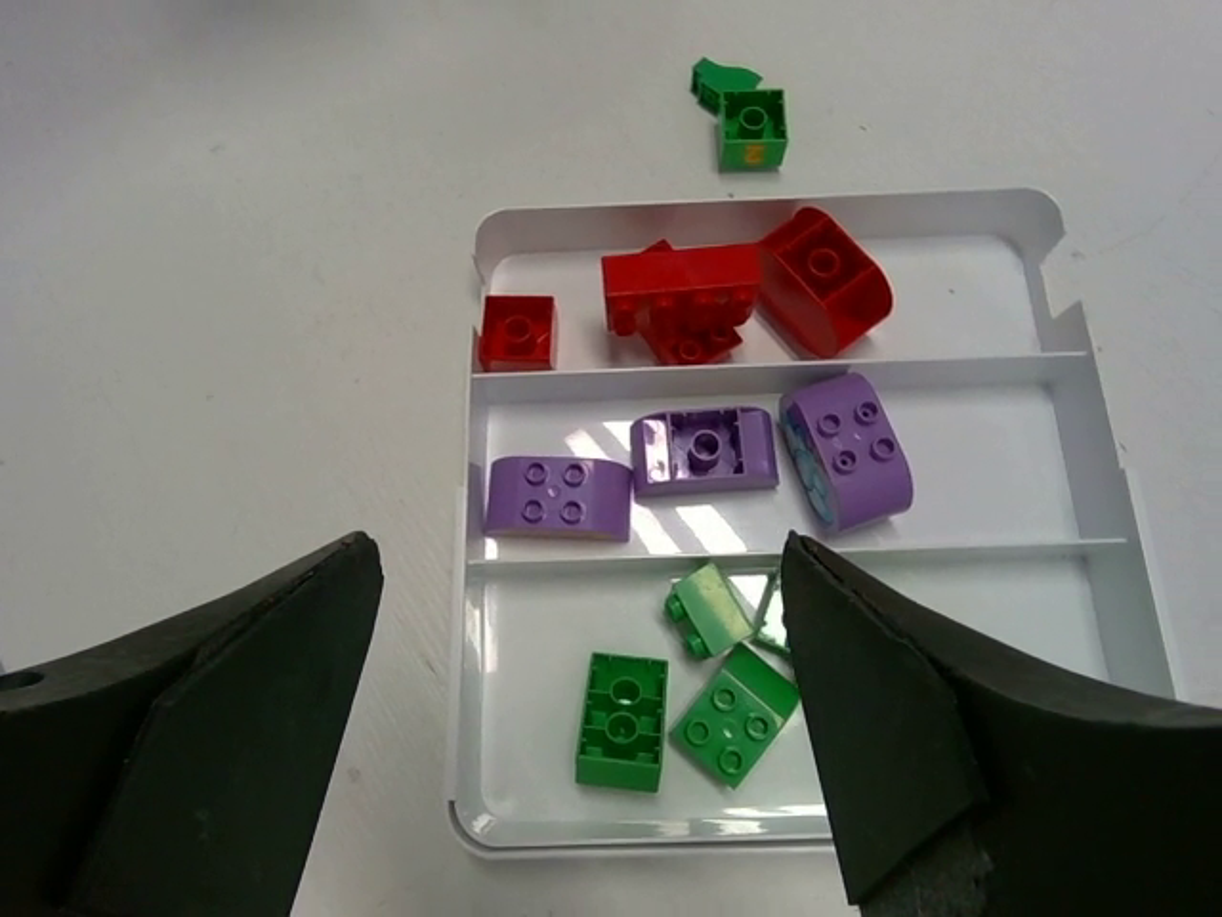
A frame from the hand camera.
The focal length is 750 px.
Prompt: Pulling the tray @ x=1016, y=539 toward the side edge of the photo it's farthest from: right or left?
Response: left

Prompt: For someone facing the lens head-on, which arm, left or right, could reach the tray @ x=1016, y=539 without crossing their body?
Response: left

